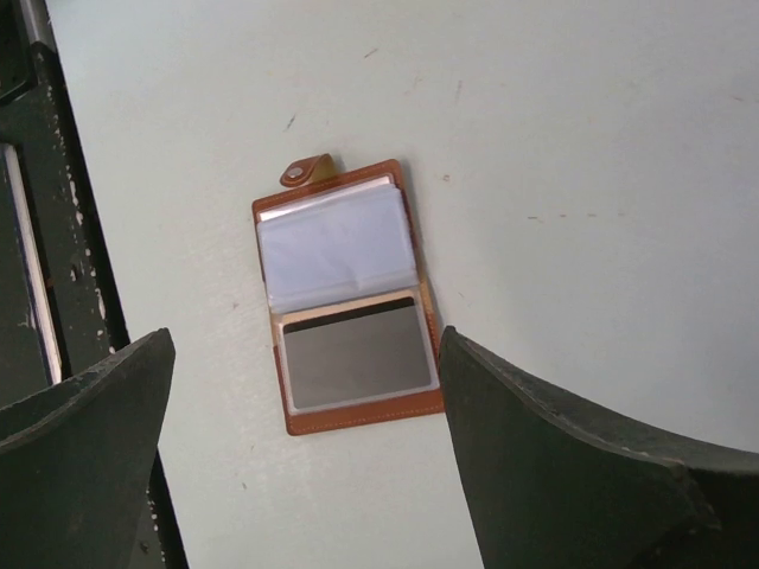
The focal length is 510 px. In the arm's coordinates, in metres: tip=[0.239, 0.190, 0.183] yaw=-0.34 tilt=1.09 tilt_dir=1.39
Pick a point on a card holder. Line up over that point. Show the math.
Card holder: at (340, 267)
Spot straight below the gripper: (388, 358)
Error right in the picture ≈ -0.028 m
Error up in the picture ≈ 0.057 m
Picture right, in the arm's axes = (cos(yaw), sin(yaw)) = (cos(-0.34), sin(-0.34)) = (0.943, -0.333)
Picture up, in the arm's axes = (-sin(yaw), cos(yaw)) = (0.333, 0.943)
Move = error right × picture right + error up × picture up = -0.028 × (0.943, -0.333) + 0.057 × (0.333, 0.943) = (-0.007, 0.063) m
Goal = tip + move = (0.239, 0.190) + (-0.007, 0.063) = (0.232, 0.253) m
Length of the move = √((-0.007)² + 0.063²) = 0.063 m
Lined up to begin with (within 0.02 m)? 0.063 ≥ 0.02, so no
